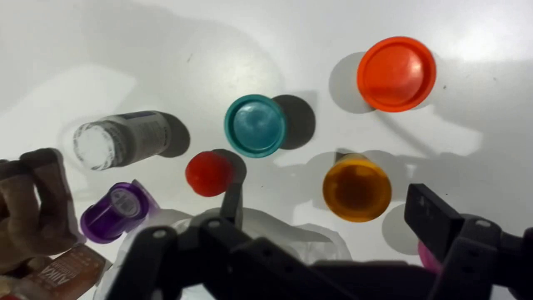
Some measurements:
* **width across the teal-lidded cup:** 0.050 m.
